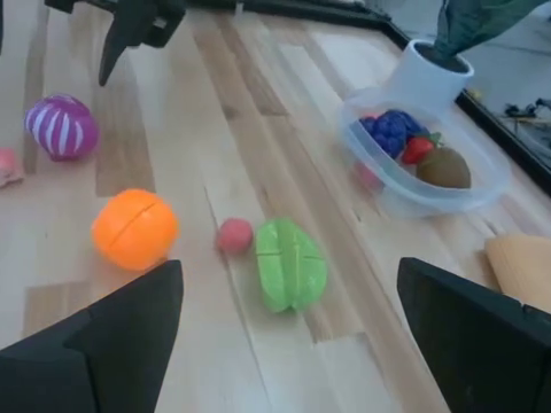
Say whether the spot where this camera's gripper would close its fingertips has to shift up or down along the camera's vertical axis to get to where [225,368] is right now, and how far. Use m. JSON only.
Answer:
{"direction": "down", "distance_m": 0.080}

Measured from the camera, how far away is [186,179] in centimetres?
32.5

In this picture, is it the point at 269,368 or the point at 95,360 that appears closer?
the point at 95,360

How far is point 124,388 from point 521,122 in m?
3.66

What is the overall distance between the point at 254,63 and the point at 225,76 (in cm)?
6.4

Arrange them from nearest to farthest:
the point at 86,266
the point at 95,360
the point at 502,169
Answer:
the point at 95,360 → the point at 86,266 → the point at 502,169

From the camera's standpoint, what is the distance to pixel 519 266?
0.34m

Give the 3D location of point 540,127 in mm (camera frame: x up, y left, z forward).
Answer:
(638, -2139, 3112)

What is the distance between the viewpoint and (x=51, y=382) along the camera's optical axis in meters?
0.05

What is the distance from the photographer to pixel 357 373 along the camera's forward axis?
0.25 metres

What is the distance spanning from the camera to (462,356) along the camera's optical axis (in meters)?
0.08

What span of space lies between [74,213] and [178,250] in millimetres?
82

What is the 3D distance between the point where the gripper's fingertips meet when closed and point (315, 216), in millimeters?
233

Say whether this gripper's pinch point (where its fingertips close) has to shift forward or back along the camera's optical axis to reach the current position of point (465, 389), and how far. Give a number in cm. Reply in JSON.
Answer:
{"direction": "back", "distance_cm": 3.0}

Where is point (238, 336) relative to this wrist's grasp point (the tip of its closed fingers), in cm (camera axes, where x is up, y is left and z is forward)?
(-6.6, 3.0, 13.4)

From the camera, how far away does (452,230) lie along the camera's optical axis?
387 mm

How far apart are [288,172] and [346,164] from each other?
0.07 metres

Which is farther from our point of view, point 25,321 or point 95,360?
point 25,321

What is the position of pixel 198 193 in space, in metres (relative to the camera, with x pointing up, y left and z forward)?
(0.011, 0.067, 0.318)

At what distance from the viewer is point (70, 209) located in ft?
0.88

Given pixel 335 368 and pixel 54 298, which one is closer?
pixel 54 298

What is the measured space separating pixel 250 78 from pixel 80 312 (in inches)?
17.50

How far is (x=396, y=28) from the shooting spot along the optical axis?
73.1cm

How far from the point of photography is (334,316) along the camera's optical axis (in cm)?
27.6

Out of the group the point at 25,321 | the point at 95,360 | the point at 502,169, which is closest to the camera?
the point at 95,360

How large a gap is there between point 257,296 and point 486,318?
0.678 ft

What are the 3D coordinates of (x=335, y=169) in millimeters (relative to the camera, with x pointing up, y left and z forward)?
(39, -63, 399)
